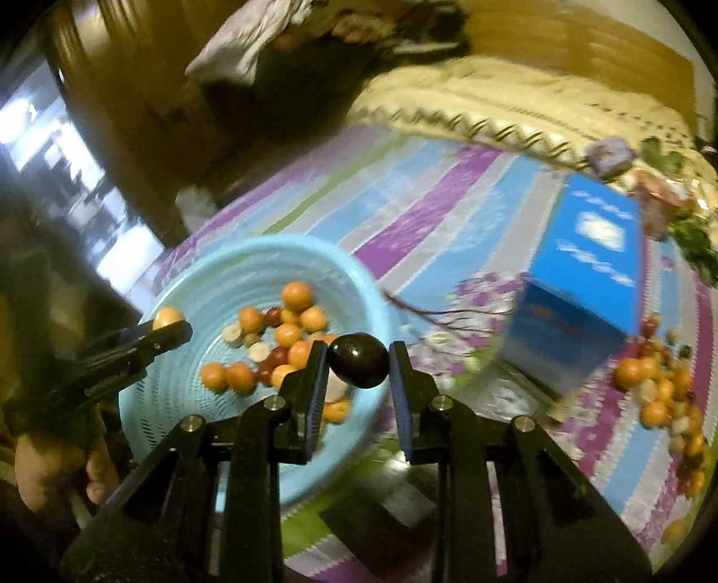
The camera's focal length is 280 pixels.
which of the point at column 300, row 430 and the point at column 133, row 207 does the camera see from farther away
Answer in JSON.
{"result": "point at column 133, row 207"}
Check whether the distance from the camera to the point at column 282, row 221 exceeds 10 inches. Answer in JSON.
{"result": true}
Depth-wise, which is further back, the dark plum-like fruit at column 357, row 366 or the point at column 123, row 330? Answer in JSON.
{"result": "point at column 123, row 330"}
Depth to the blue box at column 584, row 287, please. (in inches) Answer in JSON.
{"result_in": 4.6}
